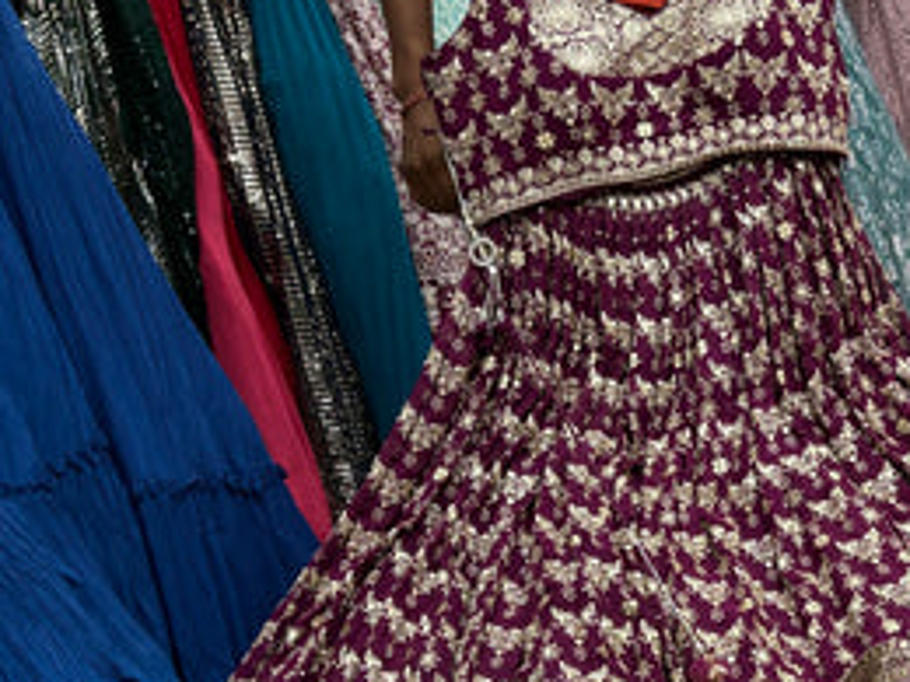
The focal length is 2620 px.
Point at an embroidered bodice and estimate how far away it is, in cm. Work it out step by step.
Location: (638, 64)
Edges: (442, 117), (831, 8)
Apparent span = √((831 − 442)² + (117 − 8)²) = 404 px
Actual span ≈ 43.2 cm
Distance = focal length × actual span / apparent span = 2620 × 43.2 / 404 = 280.2 cm
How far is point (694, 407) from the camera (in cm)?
285.3
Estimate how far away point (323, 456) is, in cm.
385.5
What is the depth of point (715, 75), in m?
2.807
